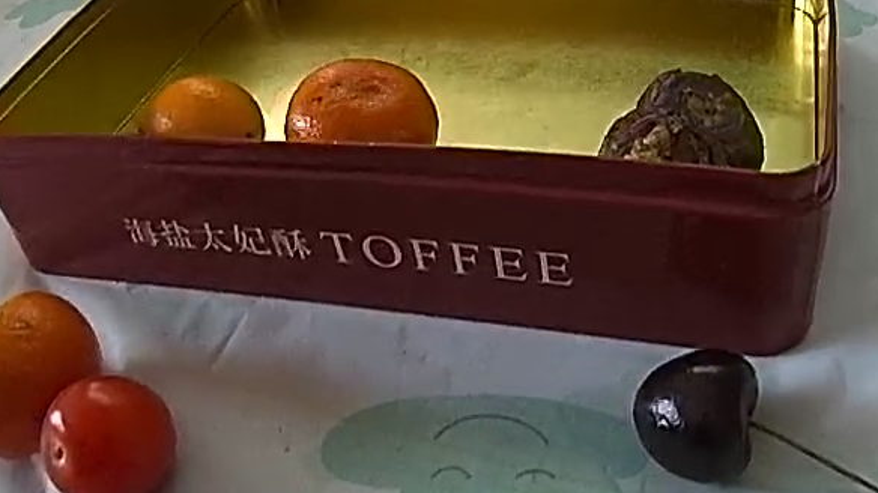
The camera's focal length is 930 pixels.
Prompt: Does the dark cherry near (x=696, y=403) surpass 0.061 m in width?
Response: No

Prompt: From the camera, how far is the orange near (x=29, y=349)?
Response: Judging by eye, the orange near (x=29, y=349) is 0.194 m from the camera.

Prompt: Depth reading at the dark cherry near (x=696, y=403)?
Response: Judging by eye, the dark cherry near (x=696, y=403) is 0.183 m from the camera.

